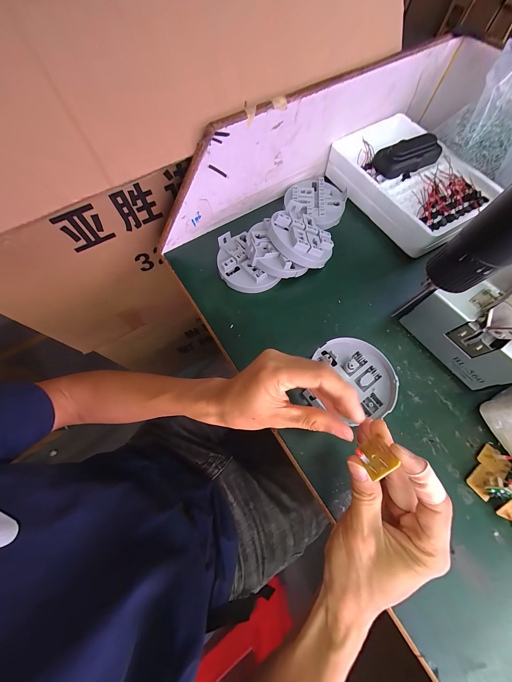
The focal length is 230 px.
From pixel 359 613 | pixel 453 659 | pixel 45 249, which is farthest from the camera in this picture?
pixel 45 249

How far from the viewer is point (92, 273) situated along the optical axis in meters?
0.41

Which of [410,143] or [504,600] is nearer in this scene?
[504,600]

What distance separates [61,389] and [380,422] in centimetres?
35.4

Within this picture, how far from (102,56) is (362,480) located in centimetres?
31.9

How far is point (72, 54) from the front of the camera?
0.534 ft

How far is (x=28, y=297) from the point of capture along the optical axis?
15.72 inches

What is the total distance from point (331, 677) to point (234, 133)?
0.53 m

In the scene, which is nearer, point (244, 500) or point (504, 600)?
point (504, 600)

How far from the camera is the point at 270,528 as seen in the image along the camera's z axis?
16.35 inches

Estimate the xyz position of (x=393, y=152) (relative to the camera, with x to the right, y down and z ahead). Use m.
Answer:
(0.213, -0.291, 0.358)

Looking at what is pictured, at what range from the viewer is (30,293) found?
15.63 inches

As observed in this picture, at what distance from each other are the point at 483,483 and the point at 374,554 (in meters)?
0.18

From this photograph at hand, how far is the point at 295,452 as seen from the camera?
0.29 m

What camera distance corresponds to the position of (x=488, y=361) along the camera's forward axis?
0.25m

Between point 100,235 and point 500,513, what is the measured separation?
2.059 feet

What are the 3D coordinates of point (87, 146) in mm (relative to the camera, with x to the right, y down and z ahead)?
(-185, -214, 254)

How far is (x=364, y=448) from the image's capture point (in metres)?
0.19

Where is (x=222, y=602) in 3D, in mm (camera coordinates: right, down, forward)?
(-51, 396, 350)

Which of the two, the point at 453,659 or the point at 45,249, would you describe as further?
the point at 45,249

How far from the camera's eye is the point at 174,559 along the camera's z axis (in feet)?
0.89

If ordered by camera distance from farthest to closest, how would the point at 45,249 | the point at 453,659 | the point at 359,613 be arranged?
1. the point at 45,249
2. the point at 453,659
3. the point at 359,613

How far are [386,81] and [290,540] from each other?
782 millimetres
